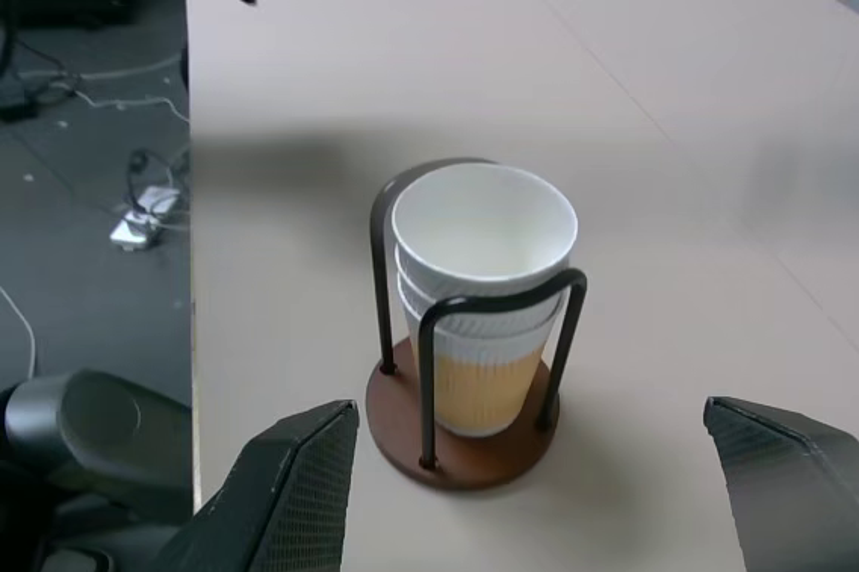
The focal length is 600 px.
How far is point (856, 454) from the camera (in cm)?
7.4
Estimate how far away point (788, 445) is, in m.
0.078
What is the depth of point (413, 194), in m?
0.227
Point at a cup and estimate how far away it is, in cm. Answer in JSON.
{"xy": [478, 227], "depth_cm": 23.2}
